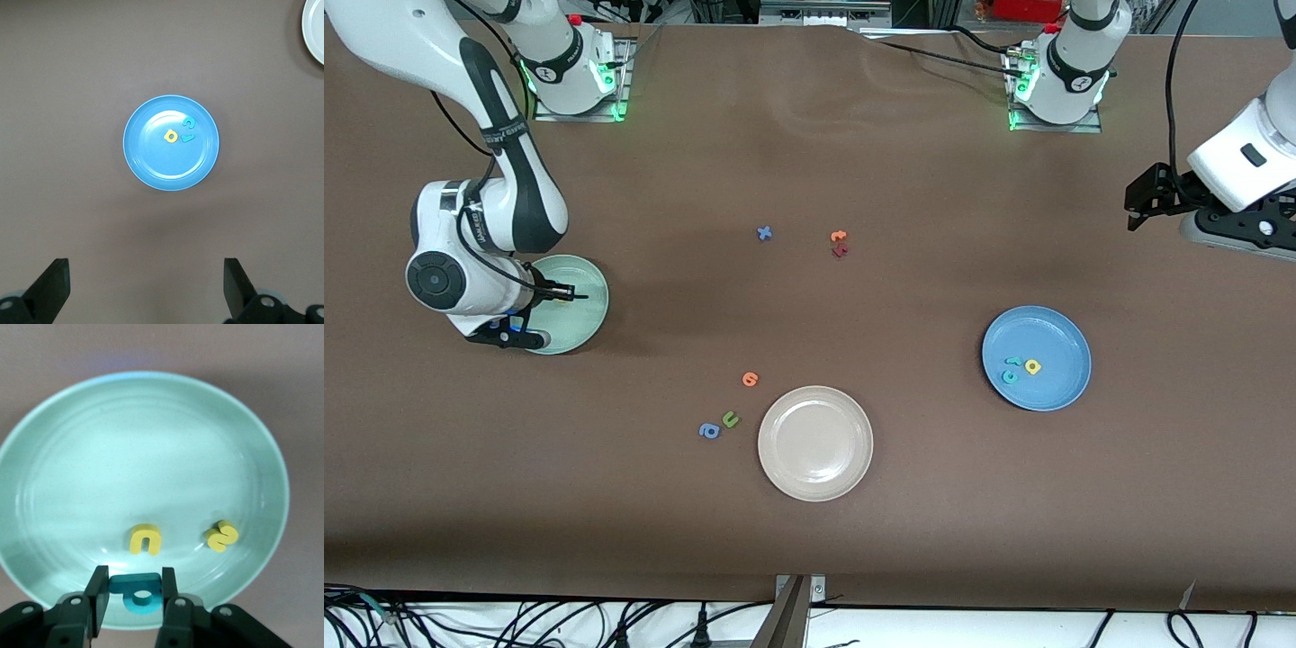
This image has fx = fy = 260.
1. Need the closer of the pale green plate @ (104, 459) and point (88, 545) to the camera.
The pale green plate @ (104, 459), by the look of it.
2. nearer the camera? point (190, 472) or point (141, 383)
That's point (141, 383).
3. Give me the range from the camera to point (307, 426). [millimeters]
About 181 millimeters from the camera.
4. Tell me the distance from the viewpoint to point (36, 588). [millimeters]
That's 189 millimeters.
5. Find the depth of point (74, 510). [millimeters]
About 185 millimeters.
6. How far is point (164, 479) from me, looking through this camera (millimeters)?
183 millimeters or so.
